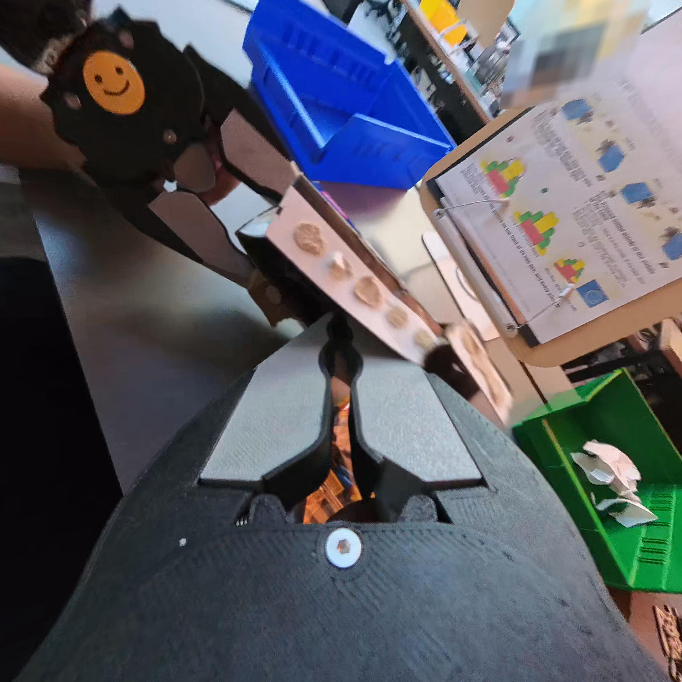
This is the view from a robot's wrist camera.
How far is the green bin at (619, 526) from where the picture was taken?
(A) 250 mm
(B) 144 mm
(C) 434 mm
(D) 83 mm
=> C
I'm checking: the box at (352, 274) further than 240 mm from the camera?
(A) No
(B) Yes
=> A
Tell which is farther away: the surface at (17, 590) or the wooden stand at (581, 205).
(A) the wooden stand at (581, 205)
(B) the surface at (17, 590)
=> A
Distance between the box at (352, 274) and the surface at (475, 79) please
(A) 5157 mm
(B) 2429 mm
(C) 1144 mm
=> B
